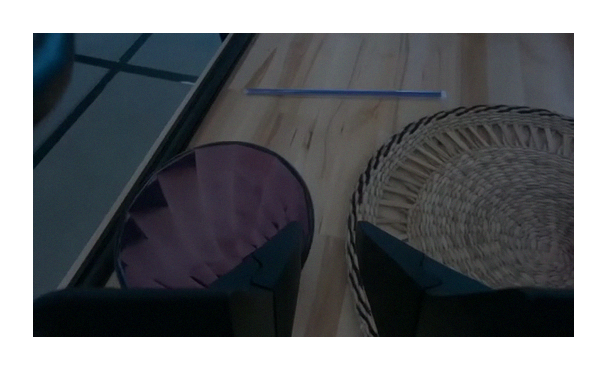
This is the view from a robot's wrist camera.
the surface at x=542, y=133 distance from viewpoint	331mm
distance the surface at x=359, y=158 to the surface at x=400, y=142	53mm
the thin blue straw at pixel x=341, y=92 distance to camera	384mm
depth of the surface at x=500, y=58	402mm
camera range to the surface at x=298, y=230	96mm
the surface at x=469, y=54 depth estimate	411mm
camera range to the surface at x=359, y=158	331mm
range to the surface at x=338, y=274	268mm
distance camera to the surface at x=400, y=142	330mm
